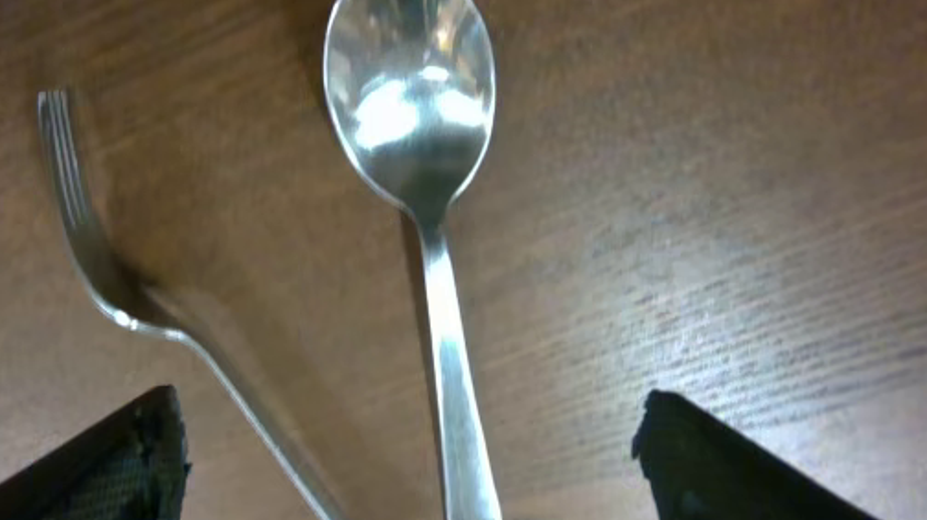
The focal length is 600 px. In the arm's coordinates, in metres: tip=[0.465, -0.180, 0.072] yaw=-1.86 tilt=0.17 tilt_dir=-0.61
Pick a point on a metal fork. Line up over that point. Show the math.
Metal fork: pixel (127, 300)
Where the gripper would land: (396, 248)
Offset right in the picture: about -0.078 m
Offset up in the picture: about -0.016 m
Picture right, in the arm's axes = (cos(yaw), sin(yaw)) = (cos(-1.86), sin(-1.86)) = (-0.285, -0.958)
Picture up, in the arm's axes = (-sin(yaw), cos(yaw)) = (0.958, -0.285)
Move = offset right * picture right + offset up * picture up = -0.078 * (-0.285, -0.958) + (-0.016) * (0.958, -0.285) = (0.007, 0.079) m
New position = tip + move = (0.465, -0.180) + (0.007, 0.079) = (0.472, -0.101) m
Distance to move = sqrt(0.007^2 + 0.079^2) = 0.079 m
Lined up to begin with (within 0.02 m)? 0.079 >= 0.02, so no
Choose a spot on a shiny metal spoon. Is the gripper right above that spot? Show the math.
Shiny metal spoon: pixel (409, 52)
Where the gripper would land: (396, 248)
Offset right in the picture: about 0.004 m
Offset up in the picture: about 0.054 m
Picture right, in the arm's axes = (cos(yaw), sin(yaw)) = (cos(-1.86), sin(-1.86)) = (-0.285, -0.958)
Picture up, in the arm's axes = (-sin(yaw), cos(yaw)) = (0.958, -0.285)
Move = offset right * picture right + offset up * picture up = 0.004 * (-0.285, -0.958) + 0.054 * (0.958, -0.285) = (0.051, -0.019) m
New position = tip + move = (0.465, -0.180) + (0.051, -0.019) = (0.516, -0.199) m
Distance to move = sqrt(0.051^2 + (-0.019)^2) = 0.054 m
Lined up (within 0.02 m)? 0.054 >= 0.02, so no
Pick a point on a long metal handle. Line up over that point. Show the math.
Long metal handle: pixel (466, 474)
Where the gripper would land: (396, 248)
Offset right in the picture: about 0.023 m
Offset up in the picture: about -0.081 m
Picture right, in the arm's axes = (cos(yaw), sin(yaw)) = (cos(-1.86), sin(-1.86)) = (-0.285, -0.958)
Picture up, in the arm's axes = (-sin(yaw), cos(yaw)) = (0.958, -0.285)
Move = offset right * picture right + offset up * picture up = 0.023 * (-0.285, -0.958) + (-0.081) * (0.958, -0.285) = (-0.084, 0.001) m
New position = tip + move = (0.465, -0.180) + (-0.084, 0.001) = (0.381, -0.179) m
Distance to move = sqrt((-0.084)^2 + 0.001^2) = 0.084 m
Lined up to begin with (within 0.02 m)? 0.084 >= 0.02, so no
